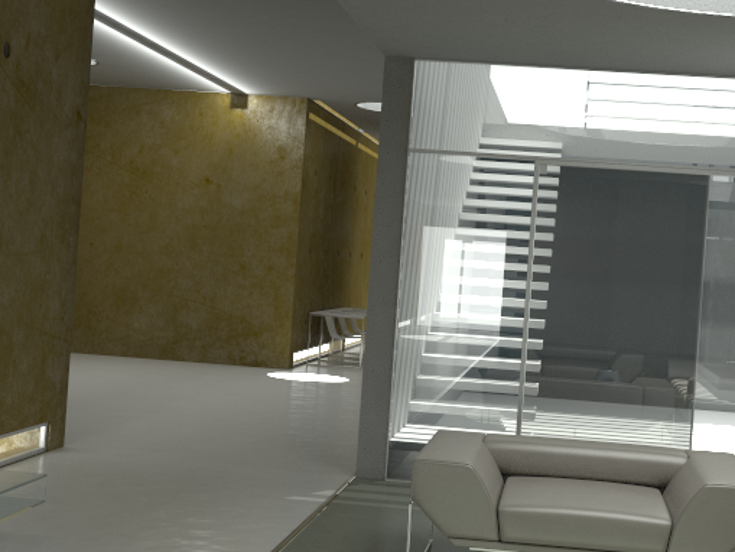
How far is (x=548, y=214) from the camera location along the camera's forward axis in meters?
8.01

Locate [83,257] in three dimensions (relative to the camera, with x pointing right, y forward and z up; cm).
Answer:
(-347, 1602, 22)

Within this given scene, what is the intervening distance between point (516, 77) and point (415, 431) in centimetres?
234

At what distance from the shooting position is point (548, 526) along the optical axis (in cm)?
531

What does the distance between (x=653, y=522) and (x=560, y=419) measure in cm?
275

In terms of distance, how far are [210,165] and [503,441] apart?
10212 mm

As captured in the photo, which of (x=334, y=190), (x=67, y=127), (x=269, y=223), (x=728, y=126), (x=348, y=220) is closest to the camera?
(x=728, y=126)

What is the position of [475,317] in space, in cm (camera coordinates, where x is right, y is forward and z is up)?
(69, 812, -26)

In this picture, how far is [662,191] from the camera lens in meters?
7.90

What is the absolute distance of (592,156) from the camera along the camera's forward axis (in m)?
8.00

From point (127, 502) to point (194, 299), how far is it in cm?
884

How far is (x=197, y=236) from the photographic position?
1579 centimetres

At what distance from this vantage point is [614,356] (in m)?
7.94

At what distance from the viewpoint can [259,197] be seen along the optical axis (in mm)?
15667

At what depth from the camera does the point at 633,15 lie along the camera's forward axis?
6.28m

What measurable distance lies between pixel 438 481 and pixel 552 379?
2763 mm

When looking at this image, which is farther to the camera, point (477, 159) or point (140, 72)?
point (140, 72)

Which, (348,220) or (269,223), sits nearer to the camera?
(269,223)

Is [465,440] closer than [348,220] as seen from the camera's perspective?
Yes

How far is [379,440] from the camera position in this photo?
822cm

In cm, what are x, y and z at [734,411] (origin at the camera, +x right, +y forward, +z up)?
(228, 783, -84)

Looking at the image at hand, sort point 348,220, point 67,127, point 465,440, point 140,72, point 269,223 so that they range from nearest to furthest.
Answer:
point 465,440 → point 67,127 → point 140,72 → point 269,223 → point 348,220

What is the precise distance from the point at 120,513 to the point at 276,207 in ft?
30.0
